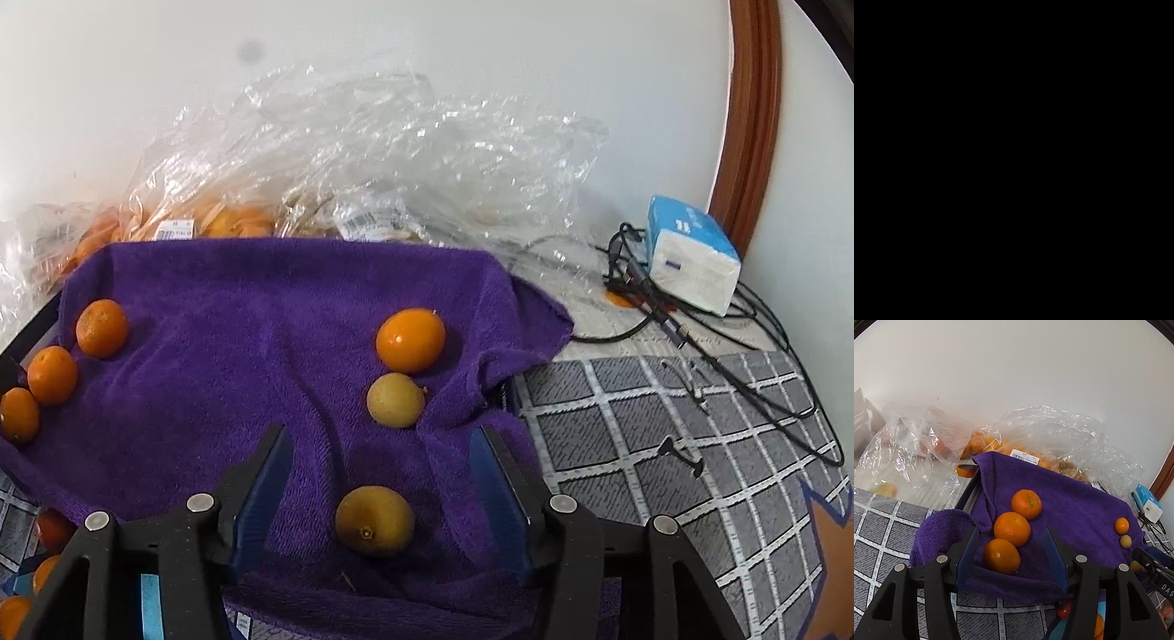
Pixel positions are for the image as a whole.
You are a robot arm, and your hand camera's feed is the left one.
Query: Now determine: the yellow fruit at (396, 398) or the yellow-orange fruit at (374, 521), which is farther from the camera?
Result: yellow fruit
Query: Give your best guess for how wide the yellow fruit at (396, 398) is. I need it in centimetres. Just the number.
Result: 2.5
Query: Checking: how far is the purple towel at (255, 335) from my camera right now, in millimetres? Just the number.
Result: 211
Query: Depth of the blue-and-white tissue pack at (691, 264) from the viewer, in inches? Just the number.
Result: 8.9
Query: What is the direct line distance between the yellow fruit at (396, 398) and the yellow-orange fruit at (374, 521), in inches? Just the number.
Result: 2.2
